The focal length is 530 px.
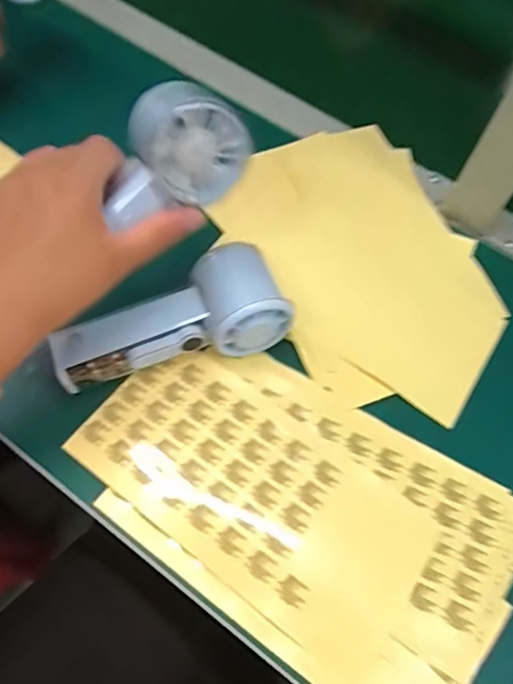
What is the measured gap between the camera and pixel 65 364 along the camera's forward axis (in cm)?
32.8

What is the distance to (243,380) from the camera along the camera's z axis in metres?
0.358

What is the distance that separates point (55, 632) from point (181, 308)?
306 mm

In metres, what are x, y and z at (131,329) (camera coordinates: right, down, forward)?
(-0.080, -0.008, 0.340)

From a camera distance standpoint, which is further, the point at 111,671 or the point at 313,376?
the point at 111,671

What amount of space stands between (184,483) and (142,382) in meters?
0.075

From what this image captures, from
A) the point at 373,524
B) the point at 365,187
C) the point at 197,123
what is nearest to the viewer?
the point at 197,123

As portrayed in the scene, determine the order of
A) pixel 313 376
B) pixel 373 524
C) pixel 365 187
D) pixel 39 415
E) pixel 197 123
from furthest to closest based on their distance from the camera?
pixel 365 187 > pixel 39 415 > pixel 313 376 > pixel 373 524 > pixel 197 123

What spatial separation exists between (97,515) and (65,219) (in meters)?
0.172

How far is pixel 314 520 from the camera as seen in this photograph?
0.319 meters

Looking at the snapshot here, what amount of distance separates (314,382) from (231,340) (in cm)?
6.7

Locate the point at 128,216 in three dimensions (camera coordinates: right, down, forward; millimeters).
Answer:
(-70, -68, 290)

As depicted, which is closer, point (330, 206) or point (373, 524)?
point (373, 524)

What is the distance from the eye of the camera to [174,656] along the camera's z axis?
0.457m

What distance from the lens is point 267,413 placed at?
1.143ft

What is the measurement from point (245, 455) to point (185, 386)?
0.062 m

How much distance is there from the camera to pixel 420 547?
0.317m

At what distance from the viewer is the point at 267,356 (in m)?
0.369

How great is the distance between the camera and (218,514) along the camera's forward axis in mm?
315

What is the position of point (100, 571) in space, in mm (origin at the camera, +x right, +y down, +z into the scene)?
(-136, 200, 462)

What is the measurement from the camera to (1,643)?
0.428 m

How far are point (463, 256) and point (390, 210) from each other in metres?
0.070
